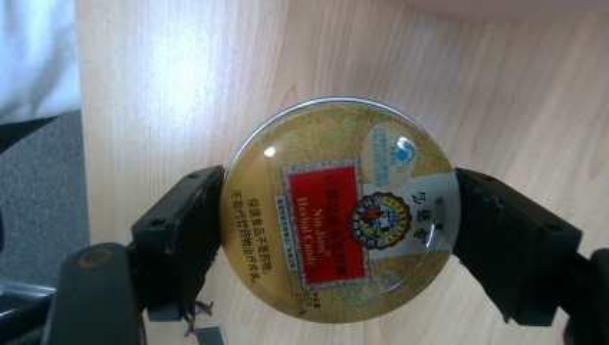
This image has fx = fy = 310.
Prompt: What gripper opening do I need for the round tin? No need to be exact.
Response: 65mm

